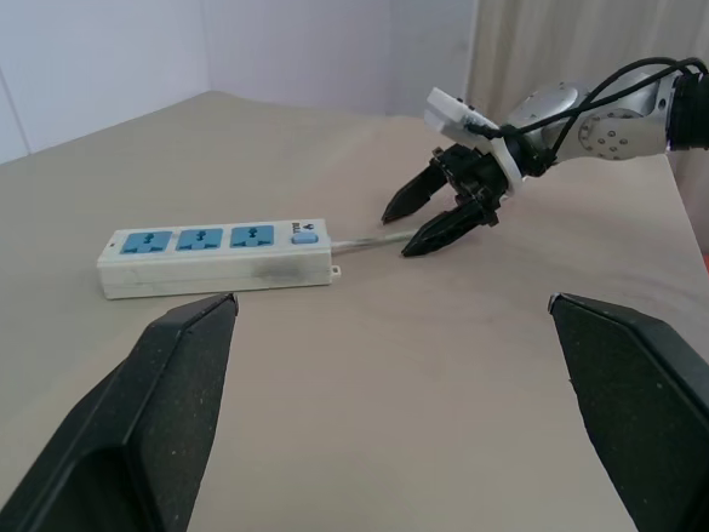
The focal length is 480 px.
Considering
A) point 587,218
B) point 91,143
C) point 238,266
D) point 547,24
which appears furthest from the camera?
point 547,24

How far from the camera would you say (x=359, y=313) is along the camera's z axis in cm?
34.9

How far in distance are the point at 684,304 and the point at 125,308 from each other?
0.42m

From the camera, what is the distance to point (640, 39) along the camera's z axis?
1.08m

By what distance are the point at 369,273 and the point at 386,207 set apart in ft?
0.40

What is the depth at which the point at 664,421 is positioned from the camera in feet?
0.22

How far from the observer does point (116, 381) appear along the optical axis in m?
0.07

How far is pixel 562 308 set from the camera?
0.10 metres

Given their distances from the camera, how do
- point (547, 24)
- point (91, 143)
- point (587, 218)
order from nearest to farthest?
1. point (587, 218)
2. point (91, 143)
3. point (547, 24)

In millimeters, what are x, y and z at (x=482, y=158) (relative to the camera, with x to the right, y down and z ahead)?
(108, -91, 404)

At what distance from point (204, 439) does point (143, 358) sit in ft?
0.07

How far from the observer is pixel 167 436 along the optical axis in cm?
6.6

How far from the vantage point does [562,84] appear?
416 mm

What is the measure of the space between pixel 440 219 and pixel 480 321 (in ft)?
0.35

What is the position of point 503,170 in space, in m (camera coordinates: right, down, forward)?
(0.124, -0.080, 0.399)

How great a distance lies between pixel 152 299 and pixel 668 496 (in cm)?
35.6

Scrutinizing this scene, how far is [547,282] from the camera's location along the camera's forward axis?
385 millimetres

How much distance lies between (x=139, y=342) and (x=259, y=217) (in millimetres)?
412

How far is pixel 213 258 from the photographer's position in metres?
0.36

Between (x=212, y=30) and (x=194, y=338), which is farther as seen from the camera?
(x=212, y=30)

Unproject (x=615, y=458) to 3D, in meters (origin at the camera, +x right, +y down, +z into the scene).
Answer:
(0.044, 0.033, 0.080)

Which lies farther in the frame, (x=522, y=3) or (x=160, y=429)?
(x=522, y=3)

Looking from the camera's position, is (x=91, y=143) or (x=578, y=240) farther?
(x=91, y=143)
